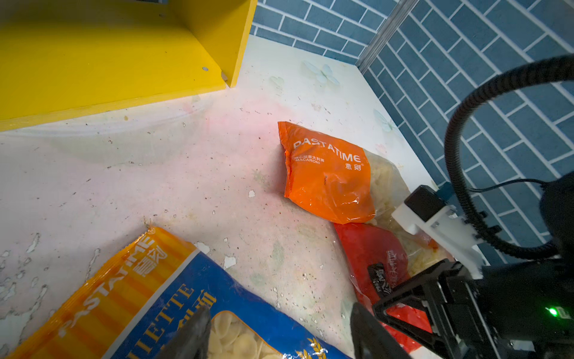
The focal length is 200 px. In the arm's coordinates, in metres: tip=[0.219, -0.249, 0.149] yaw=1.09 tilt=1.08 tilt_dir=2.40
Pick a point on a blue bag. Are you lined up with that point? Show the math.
Blue bag: at (155, 295)
Where the gripper would land, going straight down: (224, 321)
Error right in the image ~ -0.056 m
Error up in the image ~ 0.017 m
Image right, in the arm's axes = (cos(yaw), sin(yaw)) = (cos(1.09), sin(1.09)) = (0.462, 0.887)
Image up, in the arm's axes = (-sin(yaw), cos(yaw)) = (-0.887, 0.462)
Move = error right * image right + error up * image up = -0.056 * (0.462, 0.887) + 0.017 * (-0.887, 0.462) = (-0.041, -0.042) m
Target = tip + move = (0.219, -0.249) + (-0.041, -0.042) = (0.178, -0.291) m
Length of the move = sqrt((-0.041)**2 + (-0.042)**2) = 0.059 m
Lined up (within 0.02 m)? 0.059 >= 0.02, so no
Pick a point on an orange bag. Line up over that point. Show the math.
Orange bag: at (329, 177)
Where the gripper would land, going straight down: (224, 321)
Error right in the image ~ 0.131 m
Error up in the image ~ 0.174 m
Image right, in the arm's axes = (cos(yaw), sin(yaw)) = (cos(1.09), sin(1.09)) = (0.462, 0.887)
Image up, in the arm's axes = (-sin(yaw), cos(yaw)) = (-0.887, 0.462)
Move = error right * image right + error up * image up = 0.131 * (0.462, 0.887) + 0.174 * (-0.887, 0.462) = (-0.094, 0.197) m
Target = tip + move = (0.219, -0.249) + (-0.094, 0.197) = (0.125, -0.052) m
Length of the move = sqrt((-0.094)**2 + 0.197**2) = 0.218 m
Lined up to begin with (within 0.02 m)? 0.218 >= 0.02, so no
